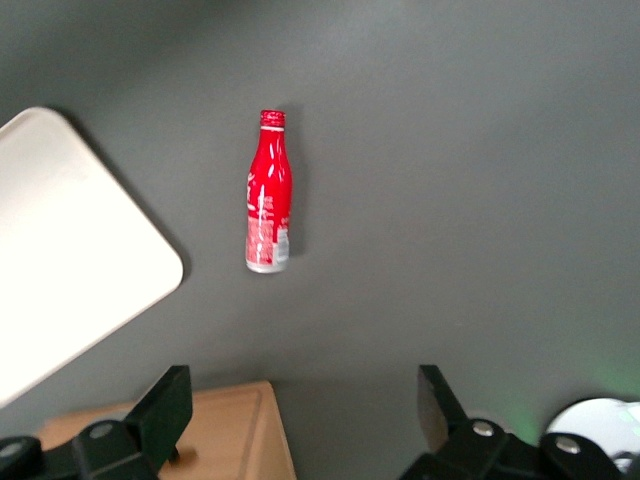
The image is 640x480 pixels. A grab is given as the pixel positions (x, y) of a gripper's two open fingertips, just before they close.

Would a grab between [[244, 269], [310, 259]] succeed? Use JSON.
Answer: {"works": false, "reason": "off_balance"}

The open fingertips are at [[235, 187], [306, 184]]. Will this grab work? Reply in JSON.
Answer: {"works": true}

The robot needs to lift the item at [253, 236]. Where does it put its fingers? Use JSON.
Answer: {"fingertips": [[241, 189], [301, 193]]}

